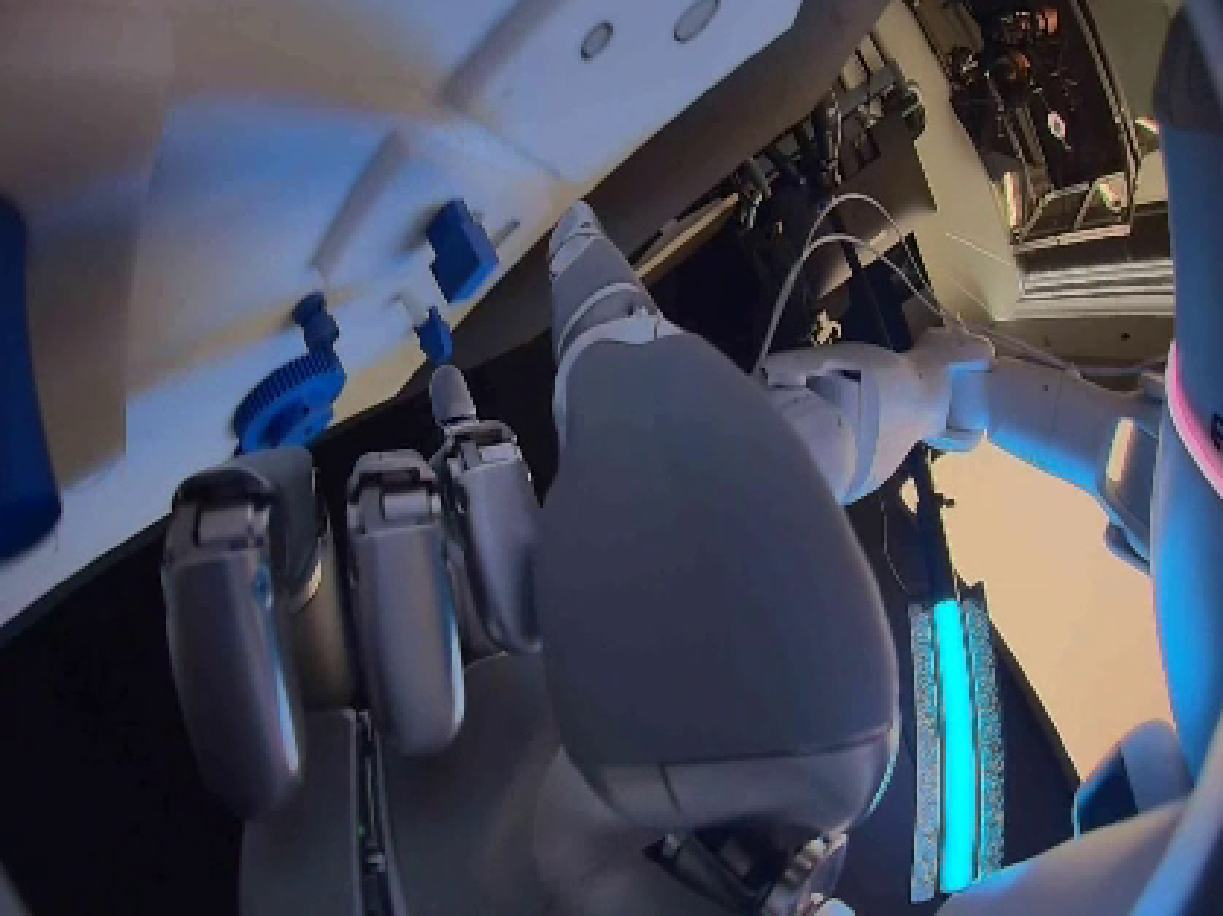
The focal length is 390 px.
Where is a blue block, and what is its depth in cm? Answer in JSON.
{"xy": [465, 255], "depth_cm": 13.2}
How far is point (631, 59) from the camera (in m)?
0.121
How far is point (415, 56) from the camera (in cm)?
7.6
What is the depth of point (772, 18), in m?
0.146
